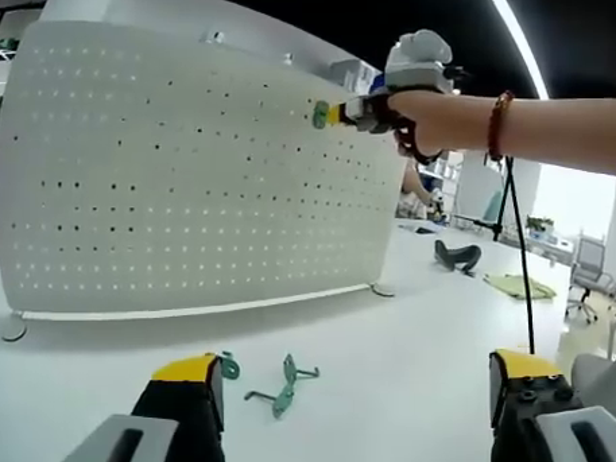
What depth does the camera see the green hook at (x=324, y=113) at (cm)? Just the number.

42.3

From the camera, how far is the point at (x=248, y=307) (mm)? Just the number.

445

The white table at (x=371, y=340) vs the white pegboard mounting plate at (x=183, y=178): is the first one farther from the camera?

Yep.

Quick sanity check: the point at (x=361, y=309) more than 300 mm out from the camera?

Yep.

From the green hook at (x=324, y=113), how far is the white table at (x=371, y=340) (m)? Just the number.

0.359

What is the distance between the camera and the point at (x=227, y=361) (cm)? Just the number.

28.2

